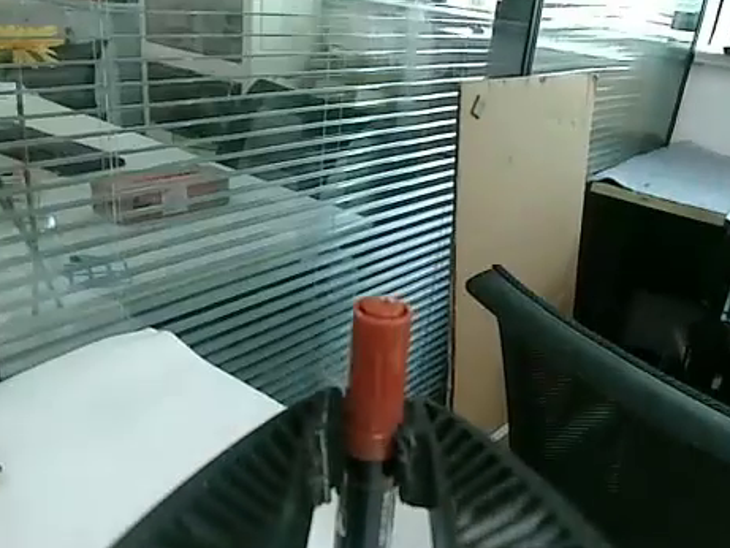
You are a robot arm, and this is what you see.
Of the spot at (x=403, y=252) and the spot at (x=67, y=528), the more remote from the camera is the spot at (x=403, y=252).
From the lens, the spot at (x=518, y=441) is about 662 mm away.
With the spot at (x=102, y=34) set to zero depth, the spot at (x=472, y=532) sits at -596 mm.
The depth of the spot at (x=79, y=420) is 659 mm.
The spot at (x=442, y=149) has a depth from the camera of 1158 mm.
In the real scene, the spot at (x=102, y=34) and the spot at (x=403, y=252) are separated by 590 mm, point to point.
